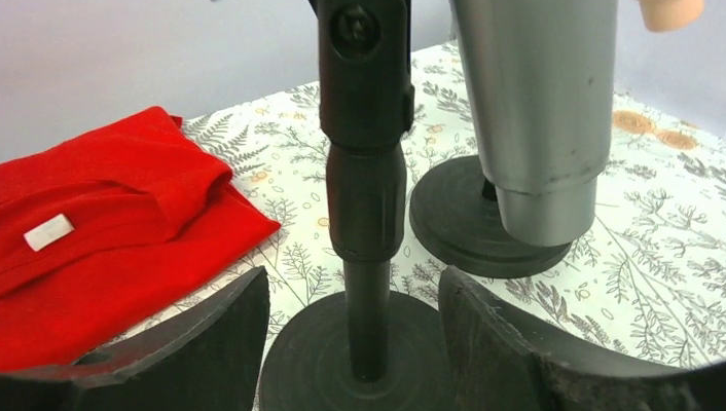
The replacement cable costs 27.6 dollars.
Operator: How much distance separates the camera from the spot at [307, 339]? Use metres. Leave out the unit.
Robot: 0.225
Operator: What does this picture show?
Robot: It shows a gripper's dark fingers near a black stand with a round base, with a red cloth and a grey cylinder-shaped object nearby.
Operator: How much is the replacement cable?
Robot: 27.6 dollars
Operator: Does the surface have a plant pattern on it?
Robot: Yes, it does.
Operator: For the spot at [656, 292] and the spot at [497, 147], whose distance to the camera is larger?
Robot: spot at [656, 292]
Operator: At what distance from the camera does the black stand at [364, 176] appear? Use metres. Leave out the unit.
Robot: 0.124
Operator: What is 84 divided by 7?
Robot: 12
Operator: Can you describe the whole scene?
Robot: A black upright stand with a round base is between two dark gripper fingers, on a white surface printed with leafy plants. A folded red cloth with a small white tag lies on the left. On the right, a grey tapered cylinder is in front of another round black base, and part of a peach-coloured object shows at the top corner.
